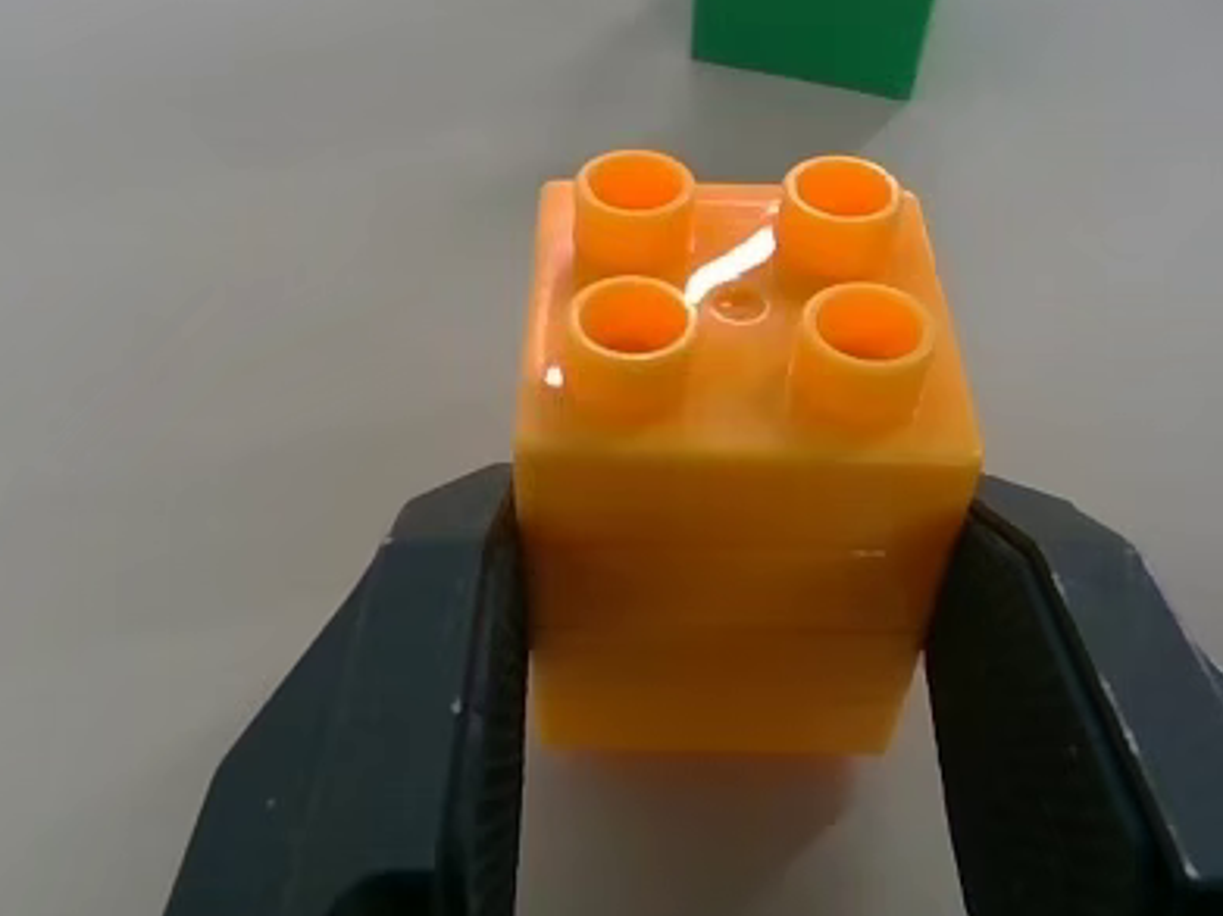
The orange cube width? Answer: I'd say 3.1cm.
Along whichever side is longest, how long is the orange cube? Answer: I'd say 4.7cm.
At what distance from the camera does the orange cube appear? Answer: I'd estimate 8.5cm.
